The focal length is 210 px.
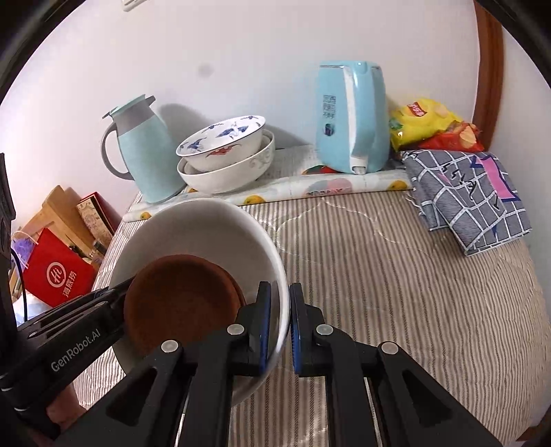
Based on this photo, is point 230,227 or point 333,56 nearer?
point 230,227

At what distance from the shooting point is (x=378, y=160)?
1.085 feet

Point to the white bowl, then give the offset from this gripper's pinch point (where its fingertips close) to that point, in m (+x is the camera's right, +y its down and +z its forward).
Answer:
[206, 226], offset (-0.050, -0.042, 0.007)

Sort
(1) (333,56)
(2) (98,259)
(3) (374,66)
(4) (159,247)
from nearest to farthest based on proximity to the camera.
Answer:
1. (4) (159,247)
2. (3) (374,66)
3. (1) (333,56)
4. (2) (98,259)

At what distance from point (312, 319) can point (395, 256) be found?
8.66 inches

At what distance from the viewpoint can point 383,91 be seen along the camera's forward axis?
263 mm

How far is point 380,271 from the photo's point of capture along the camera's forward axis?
24.6cm

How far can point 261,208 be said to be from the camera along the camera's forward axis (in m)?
0.352

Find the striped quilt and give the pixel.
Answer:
[379, 274]

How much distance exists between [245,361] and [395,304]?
214 mm

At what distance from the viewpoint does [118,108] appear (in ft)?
0.855

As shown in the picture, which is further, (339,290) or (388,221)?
(388,221)

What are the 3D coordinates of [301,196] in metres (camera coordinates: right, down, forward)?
(0.035, -0.061, 0.339)

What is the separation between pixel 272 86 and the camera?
0.367 metres

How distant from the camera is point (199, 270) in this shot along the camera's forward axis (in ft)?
0.399

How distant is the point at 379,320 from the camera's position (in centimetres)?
20.9

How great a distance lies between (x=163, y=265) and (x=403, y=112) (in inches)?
19.19

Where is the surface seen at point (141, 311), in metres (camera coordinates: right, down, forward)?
(-0.085, 0.047, 0.103)

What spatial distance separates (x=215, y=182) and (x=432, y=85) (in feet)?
1.776
